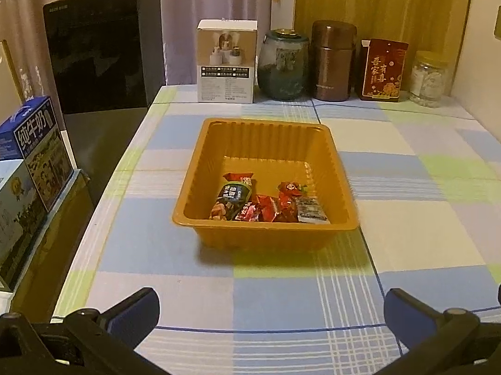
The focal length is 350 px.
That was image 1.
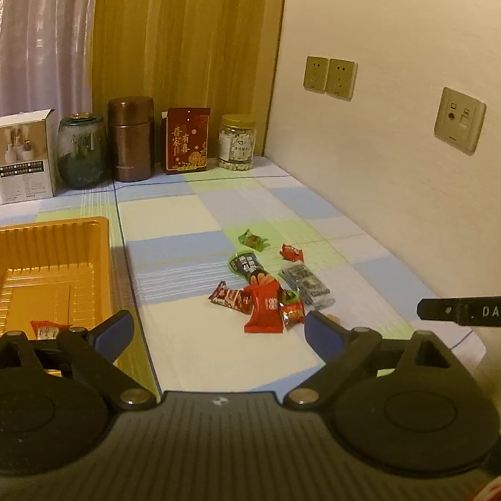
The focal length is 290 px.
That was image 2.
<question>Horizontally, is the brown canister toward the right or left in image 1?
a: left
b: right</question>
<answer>b</answer>
